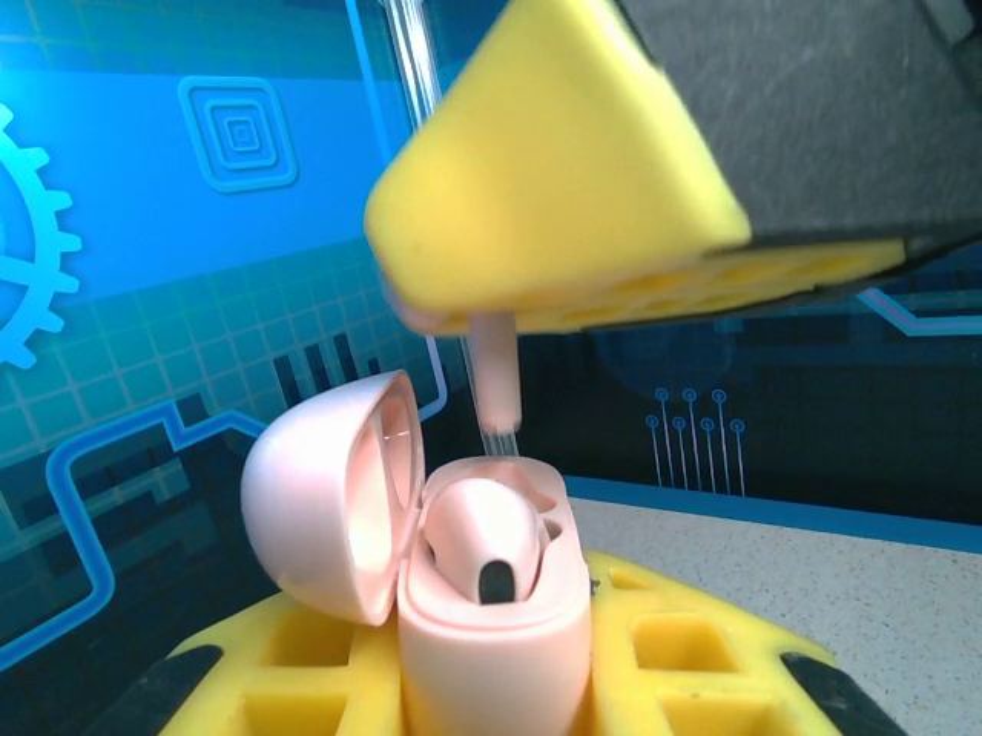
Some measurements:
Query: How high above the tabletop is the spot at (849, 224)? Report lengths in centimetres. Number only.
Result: 38.9
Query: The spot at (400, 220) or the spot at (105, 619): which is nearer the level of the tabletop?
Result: spot at (105, 619)
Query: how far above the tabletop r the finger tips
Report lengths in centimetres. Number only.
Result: 34.1
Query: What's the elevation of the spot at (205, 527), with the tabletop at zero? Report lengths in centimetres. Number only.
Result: 15.6
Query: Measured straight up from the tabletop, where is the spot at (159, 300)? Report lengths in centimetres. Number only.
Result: 38.2
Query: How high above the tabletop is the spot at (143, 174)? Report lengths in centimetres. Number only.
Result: 49.9
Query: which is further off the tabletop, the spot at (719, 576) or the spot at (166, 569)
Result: spot at (166, 569)
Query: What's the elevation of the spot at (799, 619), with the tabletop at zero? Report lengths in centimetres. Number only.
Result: 0.0
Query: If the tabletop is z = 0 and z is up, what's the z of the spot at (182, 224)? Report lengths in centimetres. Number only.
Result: 44.9
